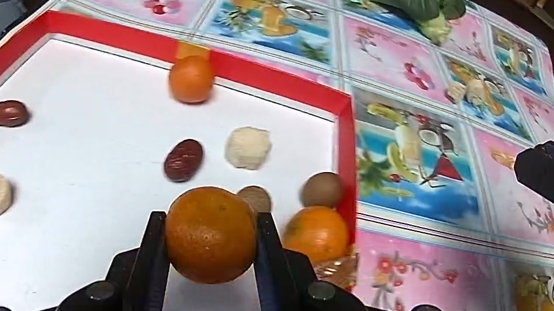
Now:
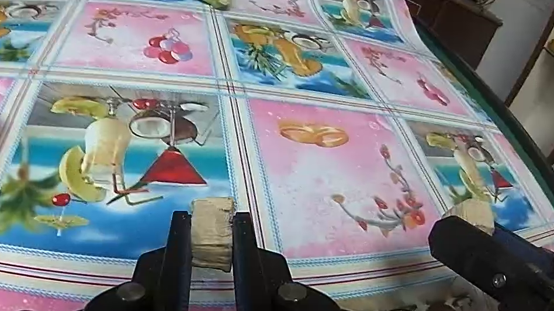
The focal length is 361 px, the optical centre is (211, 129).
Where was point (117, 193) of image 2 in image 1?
[423, 178]
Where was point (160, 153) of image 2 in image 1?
[438, 156]
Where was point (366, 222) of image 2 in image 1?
[532, 222]
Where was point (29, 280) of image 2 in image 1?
[392, 228]
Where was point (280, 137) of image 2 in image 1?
[491, 158]
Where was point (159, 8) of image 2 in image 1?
[398, 35]
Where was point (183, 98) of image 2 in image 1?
[440, 120]
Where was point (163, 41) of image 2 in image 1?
[413, 68]
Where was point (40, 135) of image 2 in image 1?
[366, 129]
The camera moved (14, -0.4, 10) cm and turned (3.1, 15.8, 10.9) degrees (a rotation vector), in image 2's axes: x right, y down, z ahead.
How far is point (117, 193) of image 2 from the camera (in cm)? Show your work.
Same point in image 1: (423, 178)
Lens distortion: too large to triangulate
Depth ≈ 16.7 cm
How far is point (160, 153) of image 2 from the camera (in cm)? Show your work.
Same point in image 1: (438, 156)
Lens distortion: too large to triangulate
Depth ≈ 19.2 cm
